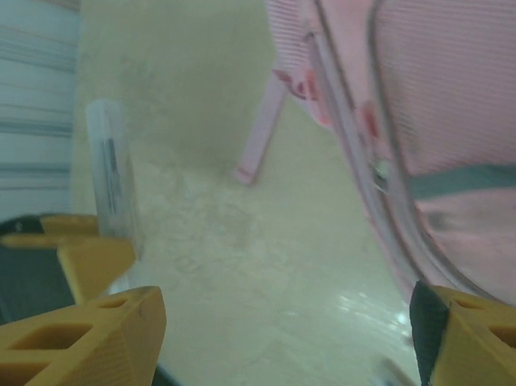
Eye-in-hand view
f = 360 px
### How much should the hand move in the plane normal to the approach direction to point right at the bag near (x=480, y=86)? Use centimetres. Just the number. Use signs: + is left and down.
-6.3, -4.5

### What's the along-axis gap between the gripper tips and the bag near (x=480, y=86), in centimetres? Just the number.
5.2

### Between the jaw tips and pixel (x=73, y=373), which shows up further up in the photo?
the jaw tips

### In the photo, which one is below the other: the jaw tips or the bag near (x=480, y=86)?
the jaw tips

